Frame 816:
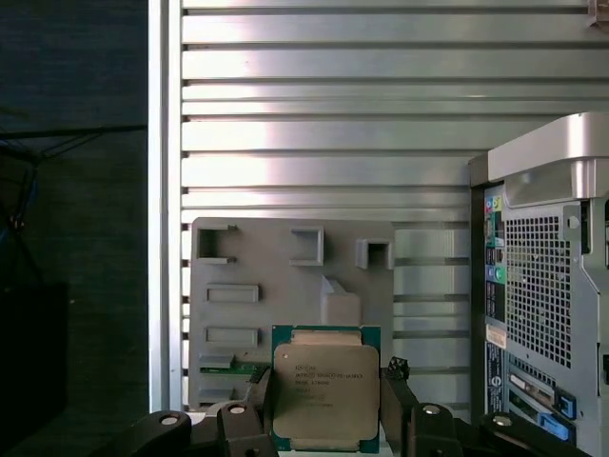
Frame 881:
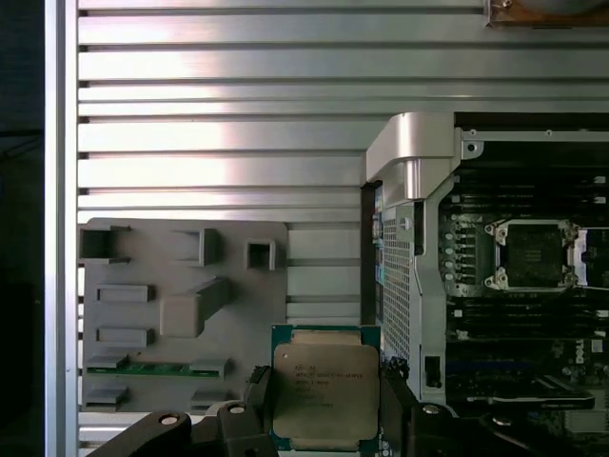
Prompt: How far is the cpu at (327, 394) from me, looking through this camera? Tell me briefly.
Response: Looks like 15.2 cm.

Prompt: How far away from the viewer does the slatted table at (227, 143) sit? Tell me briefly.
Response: 41.3 cm or so.

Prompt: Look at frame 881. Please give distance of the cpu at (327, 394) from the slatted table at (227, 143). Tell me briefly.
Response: About 32.2 cm.

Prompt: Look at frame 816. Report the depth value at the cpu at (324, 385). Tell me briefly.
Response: Around 15.2 cm.

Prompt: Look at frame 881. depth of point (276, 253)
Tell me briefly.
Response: Depth: 36.8 cm.

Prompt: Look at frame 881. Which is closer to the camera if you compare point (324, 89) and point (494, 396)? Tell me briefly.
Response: Point (494, 396) is closer.

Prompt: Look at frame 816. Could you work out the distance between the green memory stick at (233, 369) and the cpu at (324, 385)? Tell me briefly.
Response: Somewhere around 25.9 cm.

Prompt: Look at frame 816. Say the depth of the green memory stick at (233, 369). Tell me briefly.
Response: Somewhere near 38.5 cm.

